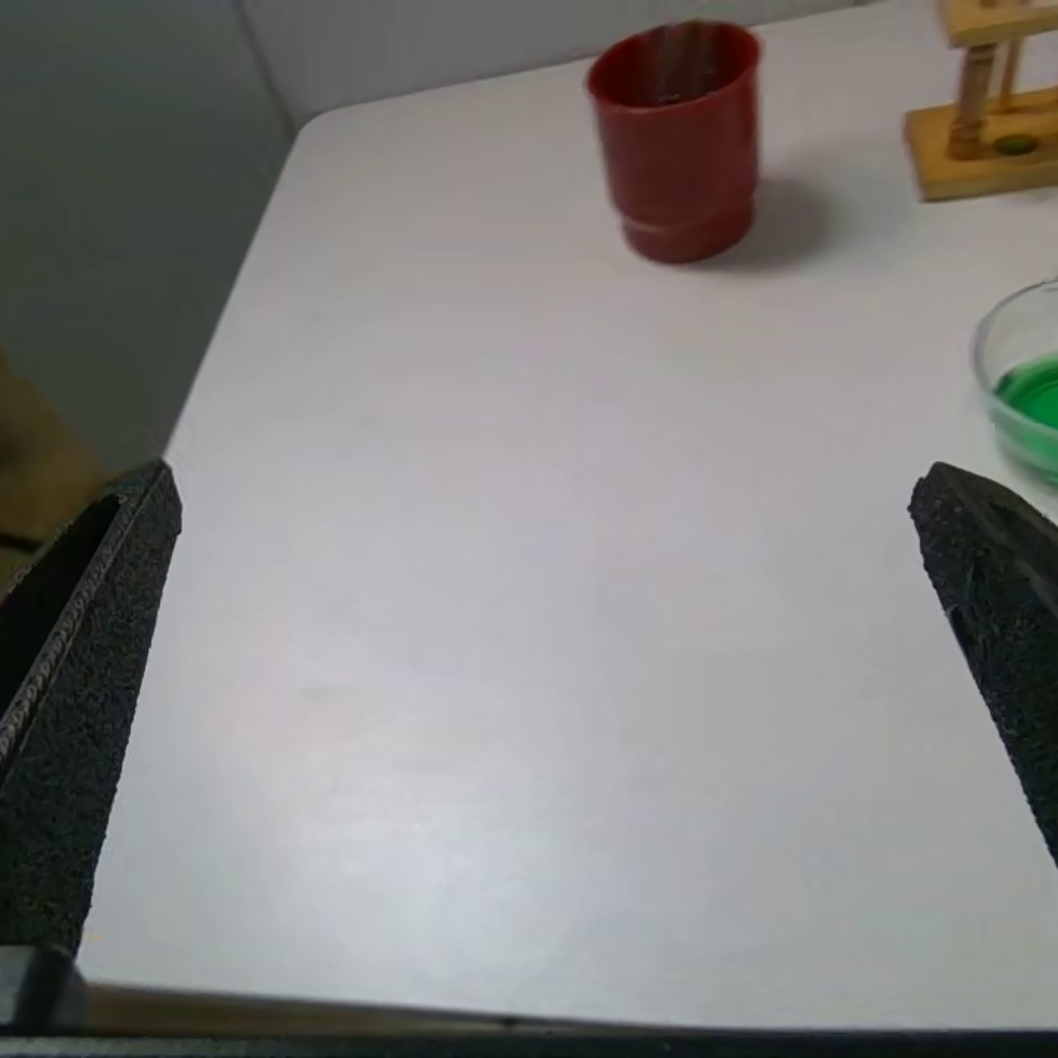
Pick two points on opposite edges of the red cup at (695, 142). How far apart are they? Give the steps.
Physical size ≈ 7.3 cm
Endpoints: (601, 142), (757, 142)
Size in the image = 757 - 601 = 156 px
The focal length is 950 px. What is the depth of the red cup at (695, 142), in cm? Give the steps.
Depth = focal length · physical size / size in the image = 950 · 7.3 / 156 = 44.5 cm
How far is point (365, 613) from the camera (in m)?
0.407
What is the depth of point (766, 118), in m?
0.548
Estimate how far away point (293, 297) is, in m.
0.560
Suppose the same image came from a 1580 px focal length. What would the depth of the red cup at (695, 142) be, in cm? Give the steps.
Depth = focal length · physical size / size in the image = 1580 · 7.3 / 156 = 73.9 cm
